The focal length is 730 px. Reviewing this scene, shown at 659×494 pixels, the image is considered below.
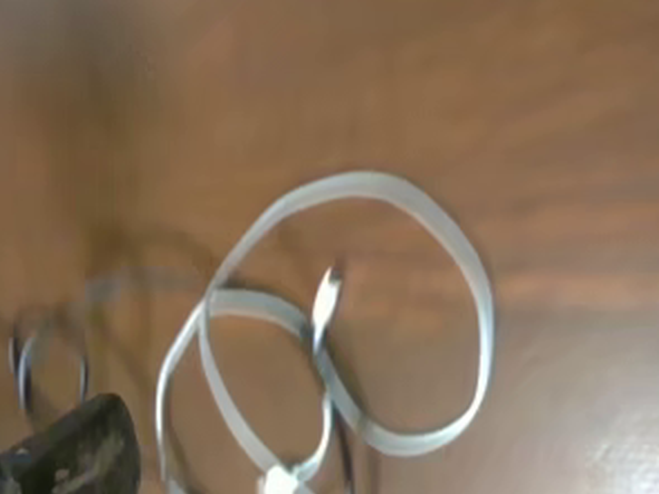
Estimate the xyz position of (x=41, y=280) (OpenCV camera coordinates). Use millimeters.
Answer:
(-197, 22, 541)

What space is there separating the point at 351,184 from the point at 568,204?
11.2 cm

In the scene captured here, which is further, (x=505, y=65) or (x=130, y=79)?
(x=130, y=79)

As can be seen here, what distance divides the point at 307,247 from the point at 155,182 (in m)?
0.123

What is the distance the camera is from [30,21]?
20.40 inches

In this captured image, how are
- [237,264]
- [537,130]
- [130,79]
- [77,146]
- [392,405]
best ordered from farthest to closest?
[77,146], [130,79], [237,264], [392,405], [537,130]

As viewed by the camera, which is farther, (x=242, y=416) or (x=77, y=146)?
(x=77, y=146)

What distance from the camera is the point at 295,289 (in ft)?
1.274

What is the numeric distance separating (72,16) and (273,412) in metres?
0.285

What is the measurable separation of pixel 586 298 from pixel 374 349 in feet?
0.373

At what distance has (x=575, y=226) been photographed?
286 mm

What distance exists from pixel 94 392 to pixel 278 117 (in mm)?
246

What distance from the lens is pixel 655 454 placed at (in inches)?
10.85

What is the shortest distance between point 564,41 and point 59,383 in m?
0.422

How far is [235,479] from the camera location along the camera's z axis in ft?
1.429

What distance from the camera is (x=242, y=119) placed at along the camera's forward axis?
15.75 inches

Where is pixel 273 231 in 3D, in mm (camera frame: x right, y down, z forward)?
(-28, -9, 394)

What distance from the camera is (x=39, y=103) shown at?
1.709ft

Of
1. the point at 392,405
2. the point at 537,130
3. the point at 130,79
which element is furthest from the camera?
the point at 130,79

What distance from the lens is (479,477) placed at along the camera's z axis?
1.083ft

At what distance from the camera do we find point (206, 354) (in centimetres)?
43.9

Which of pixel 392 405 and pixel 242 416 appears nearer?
pixel 392 405

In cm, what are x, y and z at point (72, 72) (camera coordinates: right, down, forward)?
(-16.4, -11.4, 49.3)
